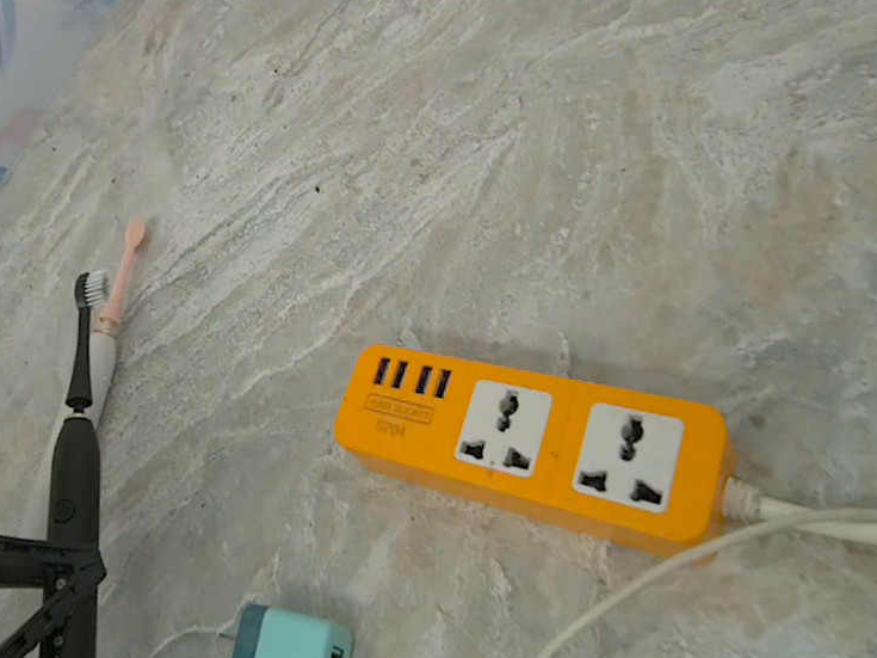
**Question:** What's the distance to the orange power strip from the camera position (millimeters)?
**Answer:** 301

**Question:** How wide is the orange power strip from the gripper's point of view (millimeters)?
**Answer:** 52

**Question:** Distance between the plug @ 294,653 and the orange power strip @ 604,460 please
[millimeters]
**Answer:** 145

**Question:** What is the longest measurement of the orange power strip (millimeters)?
**Answer:** 157

